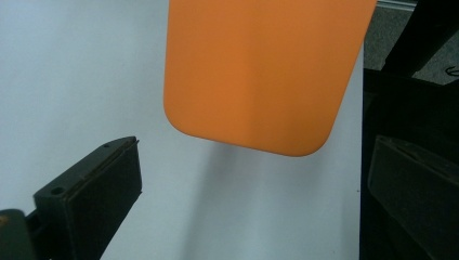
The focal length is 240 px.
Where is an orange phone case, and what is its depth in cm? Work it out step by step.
Position in the image: (262, 54)
Opposite edges: (165, 78), (349, 78)
Apparent size = 349 − 165 = 184 px
Physical size ≈ 7.6 cm
Depth = focal length × physical size ÷ apparent size = 240 × 7.6 ÷ 184 = 9.9 cm
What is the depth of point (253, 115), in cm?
10.2
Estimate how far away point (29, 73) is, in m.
0.196
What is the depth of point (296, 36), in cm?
8.9
